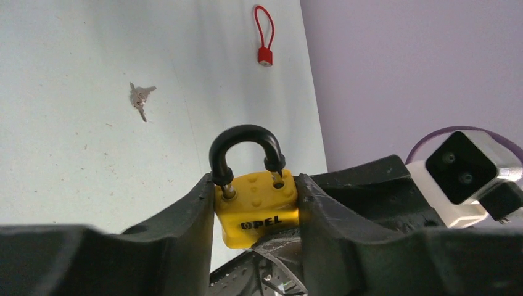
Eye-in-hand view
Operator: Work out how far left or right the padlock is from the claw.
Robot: 0.1 in left
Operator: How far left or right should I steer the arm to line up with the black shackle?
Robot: 0.2 in left
